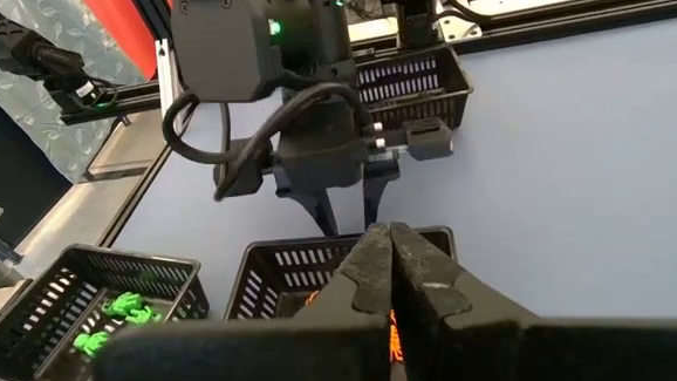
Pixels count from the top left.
whats closer to the camera the spot at pixel x=228, y=346 or the spot at pixel x=38, y=162
1. the spot at pixel x=38, y=162
2. the spot at pixel x=228, y=346
2
Out of the spot at pixel x=624, y=41 and the spot at pixel x=301, y=303, which is closer in?
1. the spot at pixel x=624, y=41
2. the spot at pixel x=301, y=303
2
Tell which is farther away: the spot at pixel x=56, y=217 or the spot at pixel x=470, y=135.
1. the spot at pixel x=56, y=217
2. the spot at pixel x=470, y=135
1
Compute the depth of the spot at pixel x=87, y=262 in camera coordinates.
1. 125.8 centimeters
2. 35.4 centimeters
3. 66.7 centimeters
4. 18.7 centimeters
2
